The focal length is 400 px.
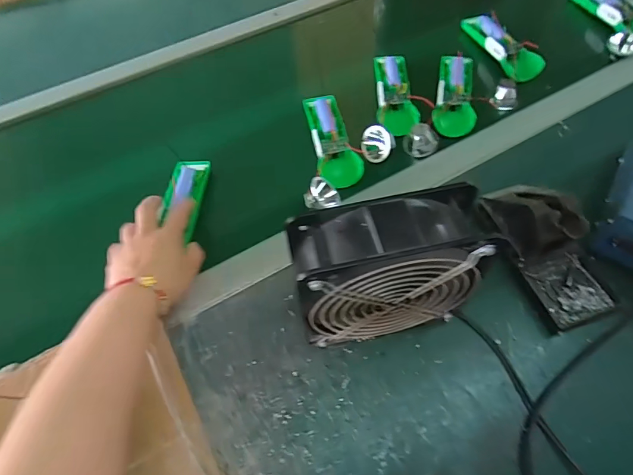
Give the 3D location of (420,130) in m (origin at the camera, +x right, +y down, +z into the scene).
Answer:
(0.125, -0.130, 0.486)

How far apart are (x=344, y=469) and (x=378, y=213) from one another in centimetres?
21.2

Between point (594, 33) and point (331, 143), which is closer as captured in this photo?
point (331, 143)

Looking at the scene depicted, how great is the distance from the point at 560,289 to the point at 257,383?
0.305 metres

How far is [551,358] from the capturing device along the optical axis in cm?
36.7

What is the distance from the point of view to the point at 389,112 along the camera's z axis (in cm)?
53.0

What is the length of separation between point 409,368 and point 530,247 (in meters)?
0.166

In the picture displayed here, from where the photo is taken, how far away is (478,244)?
276 mm

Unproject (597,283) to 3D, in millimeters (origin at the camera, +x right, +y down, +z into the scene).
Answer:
(273, 45, 392)

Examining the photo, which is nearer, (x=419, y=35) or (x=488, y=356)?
(x=488, y=356)

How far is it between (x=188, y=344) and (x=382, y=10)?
2.198 ft

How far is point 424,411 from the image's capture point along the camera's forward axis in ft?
1.151

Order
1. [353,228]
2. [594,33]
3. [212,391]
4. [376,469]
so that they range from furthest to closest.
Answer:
[594,33] > [212,391] > [376,469] > [353,228]

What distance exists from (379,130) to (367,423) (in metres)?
0.321

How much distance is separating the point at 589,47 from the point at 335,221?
0.562 metres

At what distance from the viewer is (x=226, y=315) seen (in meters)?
0.403

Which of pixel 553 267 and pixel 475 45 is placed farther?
pixel 475 45

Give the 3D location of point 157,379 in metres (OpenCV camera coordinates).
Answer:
(-0.144, 0.128, 0.363)

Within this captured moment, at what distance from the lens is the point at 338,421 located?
1.141 ft

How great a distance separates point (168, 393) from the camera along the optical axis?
1.176 ft

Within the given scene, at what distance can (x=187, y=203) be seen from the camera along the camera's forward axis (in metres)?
0.430

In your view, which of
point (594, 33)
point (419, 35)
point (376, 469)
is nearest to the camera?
point (376, 469)

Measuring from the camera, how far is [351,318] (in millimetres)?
332
